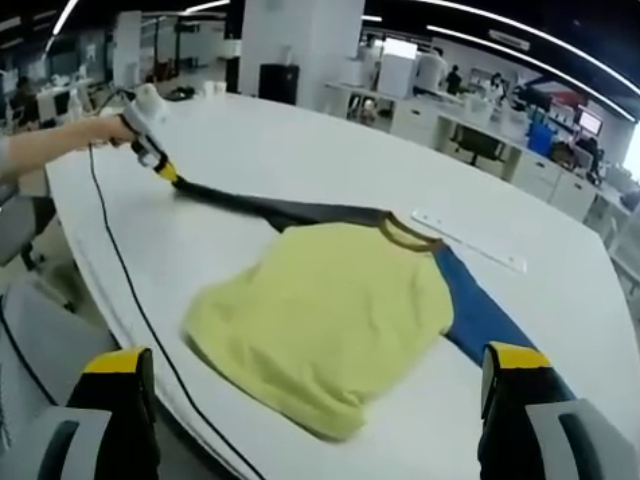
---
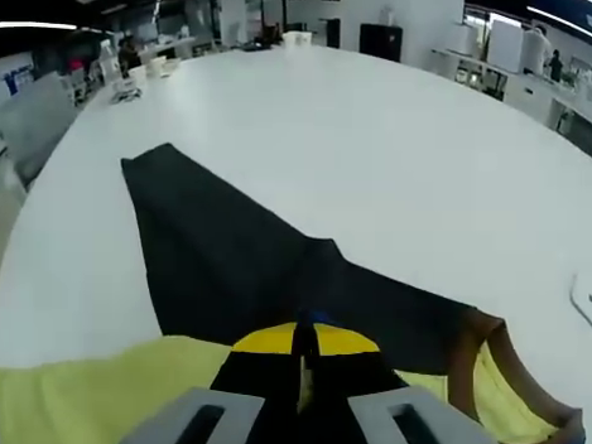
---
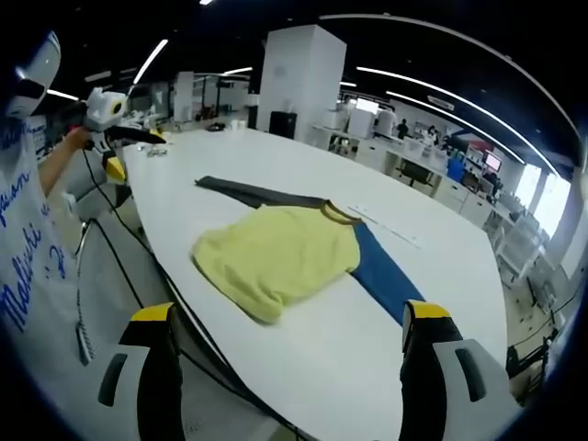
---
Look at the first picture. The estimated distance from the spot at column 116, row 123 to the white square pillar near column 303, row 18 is 274.5 cm.
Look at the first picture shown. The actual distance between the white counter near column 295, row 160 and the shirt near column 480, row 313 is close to 60.8 cm.
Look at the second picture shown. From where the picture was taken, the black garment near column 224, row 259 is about 20.9 cm away.
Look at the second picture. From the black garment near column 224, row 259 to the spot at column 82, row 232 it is 19.6 cm.
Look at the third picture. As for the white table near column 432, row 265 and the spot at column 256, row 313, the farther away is the white table near column 432, row 265.
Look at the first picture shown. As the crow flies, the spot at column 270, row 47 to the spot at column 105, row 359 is 329.5 cm.
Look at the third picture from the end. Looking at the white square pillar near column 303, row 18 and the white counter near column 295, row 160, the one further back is the white square pillar.
